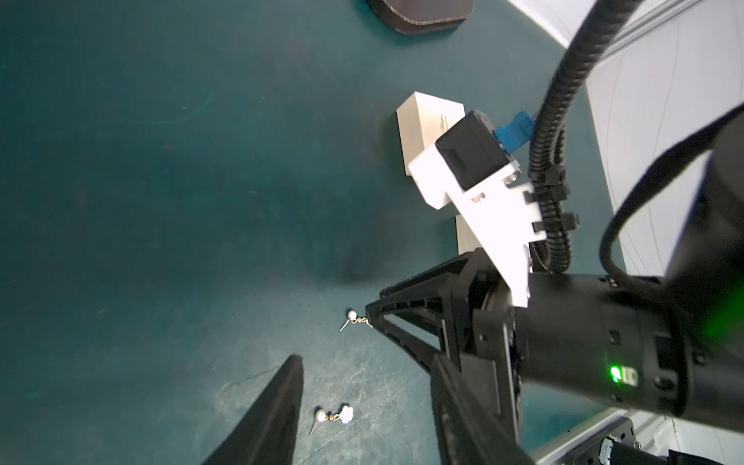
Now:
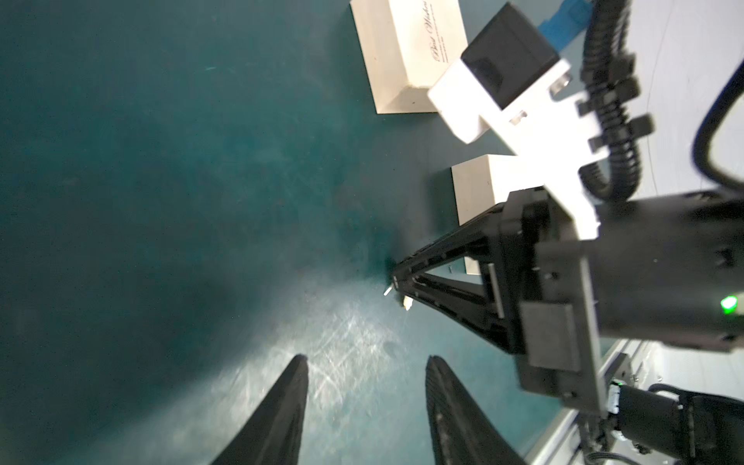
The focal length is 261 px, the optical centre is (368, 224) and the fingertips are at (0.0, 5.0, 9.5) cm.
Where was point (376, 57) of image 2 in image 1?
[408, 143]
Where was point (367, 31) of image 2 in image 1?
[404, 126]
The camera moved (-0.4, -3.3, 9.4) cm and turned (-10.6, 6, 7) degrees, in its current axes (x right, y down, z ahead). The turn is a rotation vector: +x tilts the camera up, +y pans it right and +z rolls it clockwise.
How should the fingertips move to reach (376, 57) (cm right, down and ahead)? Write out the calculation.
In image 1: (408, 143)
Lens distortion: small
With the camera's turn undone = (408, 143) rotated by (10.6, -6, -7) degrees = (369, 84)
Disparity in y = 84 - 57 = 27 px
Pixels from centre = 84 - 224 = -140 px
Depth = (focal length * move down - pixels from centre * move ahead) / disparity = (261 * (-3.3) - (-140) * 9.4) / 27 = (-861.3 - (-1316)) / 27 = 454.7 / 27 = 16.8 cm
Right of the camera ~ 0.5 cm
Down from the camera ~ -10.1 cm
Offset = (right, down, depth) - fingertips = (0.5, -10.1, 16.8) - (0.0, 5.0, 9.5) = (0.5, -15.1, 7.3) cm
Between the fingers? no
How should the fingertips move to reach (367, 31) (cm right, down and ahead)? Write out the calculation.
In image 1: (404, 126)
Lens distortion: small
With the camera's turn undone = (404, 126) rotated by (10.6, -6, -7) degrees = (362, 65)
Disparity in y = 65 - 31 = 34 px
Pixels from centre = 65 - 224 = -159 px
Depth = (focal length * move down - pixels from centre * move ahead) / disparity = (261 * (-3.3) - (-159) * 9.4) / 34 = (-861.3 - (-1494.6)) / 34 = 633.3 / 34 = 18.6 cm
Right of the camera ~ -0.1 cm
Down from the camera ~ -12.9 cm
Offset = (right, down, depth) - fingertips = (-0.1, -12.9, 18.6) - (0.0, 5.0, 9.5) = (-0.1, -17.9, 9.1) cm
Between the fingers? no
